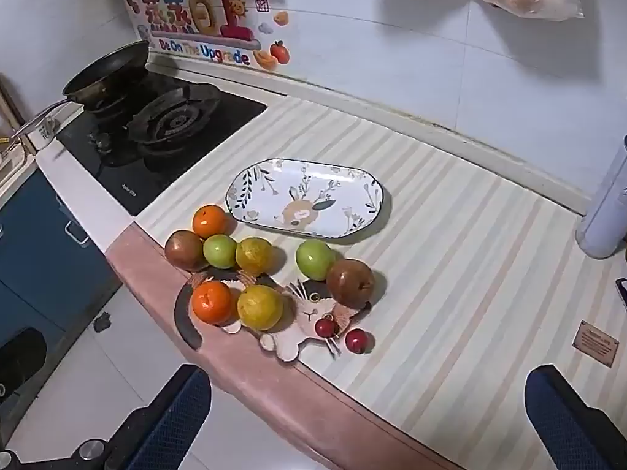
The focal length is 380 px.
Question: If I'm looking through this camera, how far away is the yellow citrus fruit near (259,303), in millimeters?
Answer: roughly 483 millimeters

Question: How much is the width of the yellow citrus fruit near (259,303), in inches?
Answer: roughly 2.4 inches

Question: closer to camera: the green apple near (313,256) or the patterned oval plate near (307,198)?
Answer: the green apple

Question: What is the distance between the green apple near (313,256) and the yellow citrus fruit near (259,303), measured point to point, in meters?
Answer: roughly 0.103 meters

